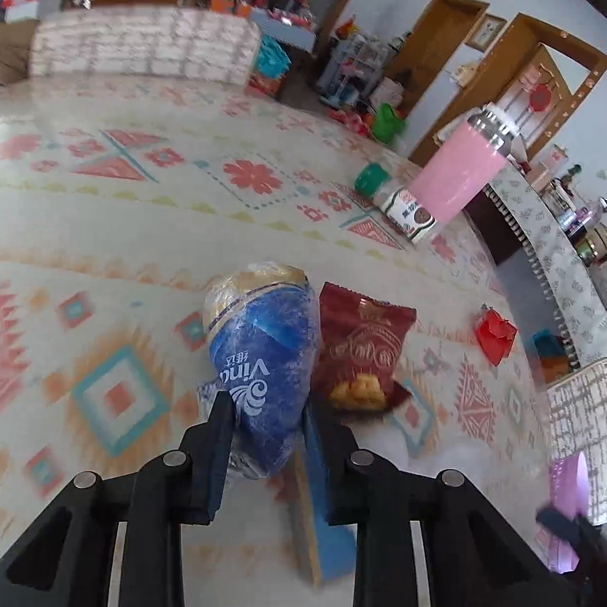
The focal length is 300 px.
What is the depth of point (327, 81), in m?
2.710
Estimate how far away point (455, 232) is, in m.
0.379
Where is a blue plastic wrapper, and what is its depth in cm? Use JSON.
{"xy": [265, 359], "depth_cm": 11.3}
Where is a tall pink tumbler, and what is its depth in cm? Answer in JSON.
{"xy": [462, 173], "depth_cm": 24.9}
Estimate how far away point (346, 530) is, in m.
0.120
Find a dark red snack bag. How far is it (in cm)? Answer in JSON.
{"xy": [359, 349], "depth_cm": 15.5}
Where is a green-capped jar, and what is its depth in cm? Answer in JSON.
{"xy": [398, 205], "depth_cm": 27.4}
